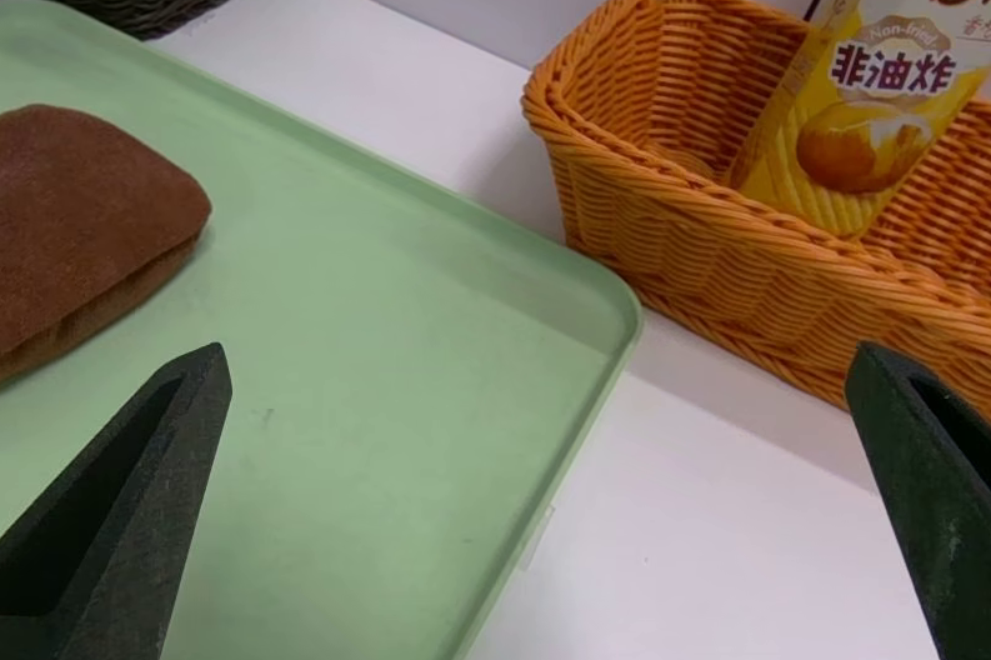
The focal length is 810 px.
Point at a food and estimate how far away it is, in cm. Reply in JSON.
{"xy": [922, 15], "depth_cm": 28.1}
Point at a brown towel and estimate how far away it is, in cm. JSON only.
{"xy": [39, 225], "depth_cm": 27.4}
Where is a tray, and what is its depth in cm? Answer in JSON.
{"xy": [428, 334], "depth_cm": 34.7}
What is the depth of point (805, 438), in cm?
35.3
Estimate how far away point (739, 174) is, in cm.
37.4
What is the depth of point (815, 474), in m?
0.34
